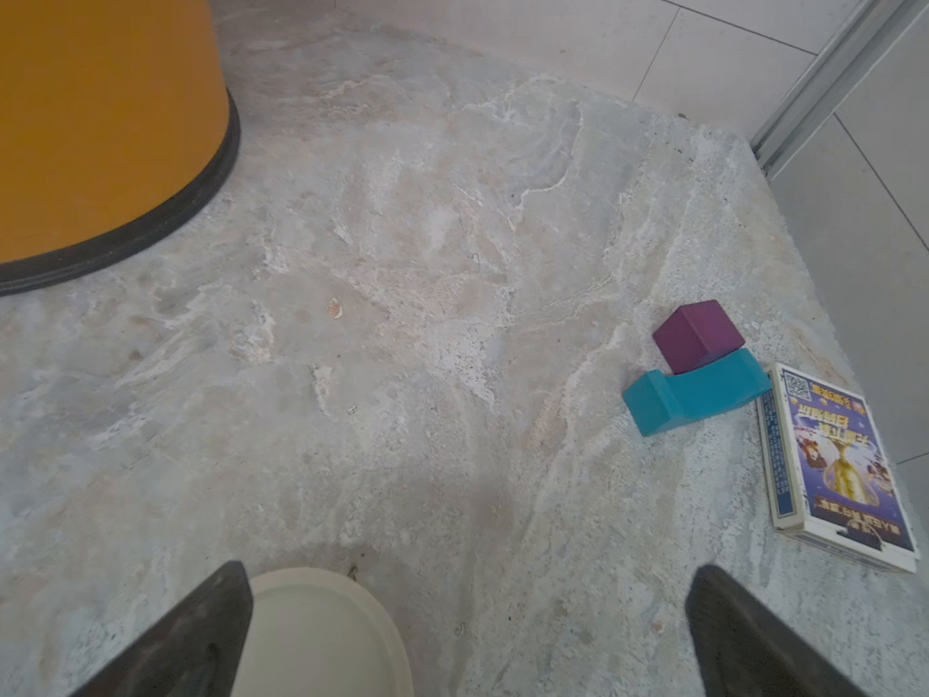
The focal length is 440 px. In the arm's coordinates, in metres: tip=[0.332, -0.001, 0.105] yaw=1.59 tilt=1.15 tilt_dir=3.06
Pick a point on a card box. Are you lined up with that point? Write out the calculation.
Card box: pixel (836, 466)
Spot straight below the gripper: (419, 634)
Gap right in the image ≈ 0.218 m
Gap up in the image ≈ 0.076 m
Image right, in the arm's axes = (cos(yaw), sin(yaw)) = (cos(1.59), sin(1.59)) = (-0.019, 1.000)
Image up, in the arm's axes = (-sin(yaw), cos(yaw)) = (-1.000, -0.019)
Move = gap right · image right + gap up · image up = 0.218 · (-0.019, 1.000) + 0.076 · (-1.000, -0.019) = (-0.080, 0.217) m
Target = tip + move = (0.332, -0.001) + (-0.080, 0.217) = (0.252, 0.216) m
Length of the move = √((-0.080)² + 0.217²) = 0.231 m
Lined up (within 0.02 m)? 0.231 ≥ 0.02, so no
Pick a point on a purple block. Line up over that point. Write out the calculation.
Purple block: pixel (697, 335)
Spot straight below the gripper: (419, 634)
Gap right in the image ≈ 0.145 m
Gap up in the image ≈ 0.134 m
Image right, in the arm's axes = (cos(yaw), sin(yaw)) = (cos(1.59), sin(1.59)) = (-0.019, 1.000)
Image up, in the arm's axes = (-sin(yaw), cos(yaw)) = (-1.000, -0.019)
Move = gap right · image right + gap up · image up = 0.145 · (-0.019, 1.000) + 0.134 · (-1.000, -0.019) = (-0.137, 0.142) m
Target = tip + move = (0.332, -0.001) + (-0.137, 0.142) = (0.195, 0.141) m
Length of the move = √((-0.137)² + 0.142²) = 0.197 m
Lined up to begin with (within 0.02 m)? 0.197 ≥ 0.02, so no
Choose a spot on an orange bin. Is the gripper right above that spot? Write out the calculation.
Orange bin: pixel (27, 81)
Spot straight below the gripper: (419, 634)
Gap right in the image ≈ -0.169 m
Gap up in the image ≈ 0.150 m
Image right, in the arm's axes = (cos(yaw), sin(yaw)) = (cos(1.59), sin(1.59)) = (-0.019, 1.000)
Image up, in the arm's axes = (-sin(yaw), cos(yaw)) = (-1.000, -0.019)
Move = gap right · image right + gap up · image up = -0.169 · (-0.019, 1.000) + 0.150 · (-1.000, -0.019) = (-0.147, -0.172) m
Target = tip + move = (0.332, -0.001) + (-0.147, -0.172) = (0.185, -0.173) m
Length of the move = √((-0.147)² + (-0.172)²) = 0.226 m
Lined up (within 0.02 m)? 0.226 ≥ 0.02, so no
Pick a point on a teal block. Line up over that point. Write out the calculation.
Teal block: pixel (696, 393)
Spot straight below the gripper: (419, 634)
Gap right in the image ≈ 0.143 m
Gap up in the image ≈ 0.107 m
Image right, in the arm's axes = (cos(yaw), sin(yaw)) = (cos(1.59), sin(1.59)) = (-0.019, 1.000)
Image up, in the arm's axes = (-sin(yaw), cos(yaw)) = (-1.000, -0.019)
Move = gap right · image right + gap up · image up = 0.143 · (-0.019, 1.000) + 0.107 · (-1.000, -0.019) = (-0.110, 0.141) m
Target = tip + move = (0.332, -0.001) + (-0.110, 0.141) = (0.222, 0.140) m
Length of the move = √((-0.110)² + 0.141²) = 0.179 m
Lined up to begin with (within 0.02 m)? 0.179 ≥ 0.02, so no
